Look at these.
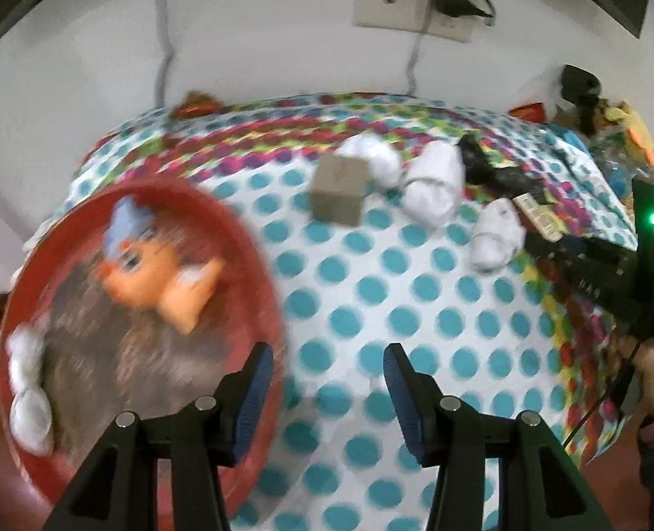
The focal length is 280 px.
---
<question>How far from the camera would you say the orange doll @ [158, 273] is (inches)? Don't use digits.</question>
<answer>Six inches.</answer>
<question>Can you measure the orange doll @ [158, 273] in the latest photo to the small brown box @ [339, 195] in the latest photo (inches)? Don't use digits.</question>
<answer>Six inches.</answer>
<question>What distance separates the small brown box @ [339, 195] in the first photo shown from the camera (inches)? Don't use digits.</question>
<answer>Eight inches.</answer>
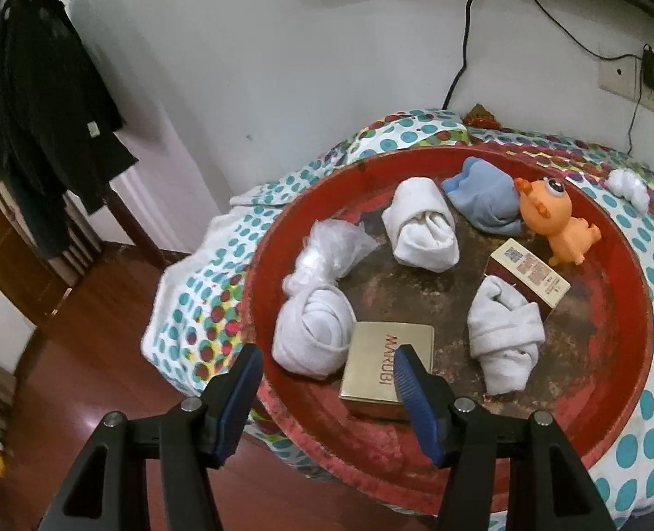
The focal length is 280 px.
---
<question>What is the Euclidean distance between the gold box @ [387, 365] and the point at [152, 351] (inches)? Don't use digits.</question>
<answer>Eighteen inches.</answer>
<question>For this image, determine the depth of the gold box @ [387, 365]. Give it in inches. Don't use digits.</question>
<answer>Five inches.</answer>
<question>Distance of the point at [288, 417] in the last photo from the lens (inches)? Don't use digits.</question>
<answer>Five inches.</answer>
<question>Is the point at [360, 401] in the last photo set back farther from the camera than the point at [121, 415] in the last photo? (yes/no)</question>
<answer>Yes.</answer>
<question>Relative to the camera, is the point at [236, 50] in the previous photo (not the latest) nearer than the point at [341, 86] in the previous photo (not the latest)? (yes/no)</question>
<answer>Yes.</answer>
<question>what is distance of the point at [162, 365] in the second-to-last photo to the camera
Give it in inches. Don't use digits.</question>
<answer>Seven inches.</answer>
